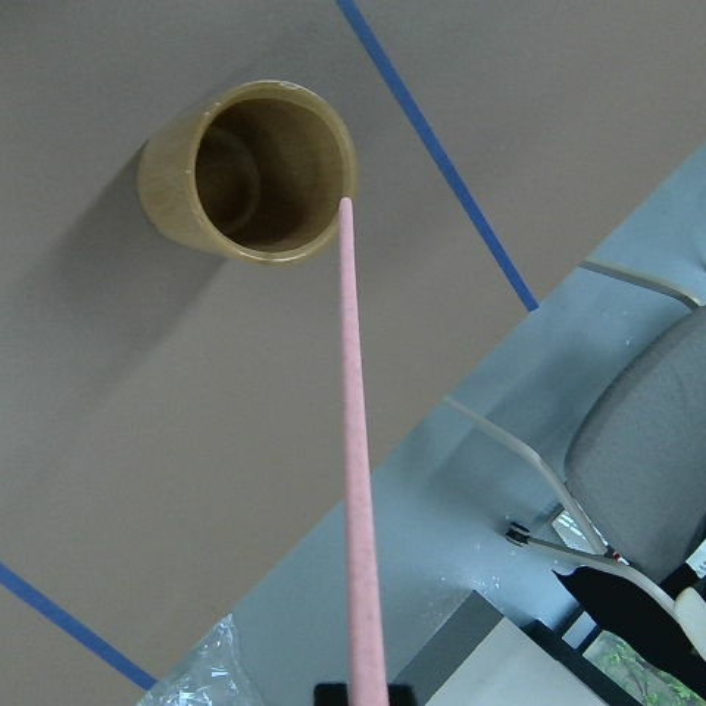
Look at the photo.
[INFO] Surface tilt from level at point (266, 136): 89°
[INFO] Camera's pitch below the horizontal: 62°
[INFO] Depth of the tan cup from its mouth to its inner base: 5 inches
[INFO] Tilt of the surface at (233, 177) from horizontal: 2°
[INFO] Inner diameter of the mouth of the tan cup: 3 inches
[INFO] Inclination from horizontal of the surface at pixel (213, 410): 0°
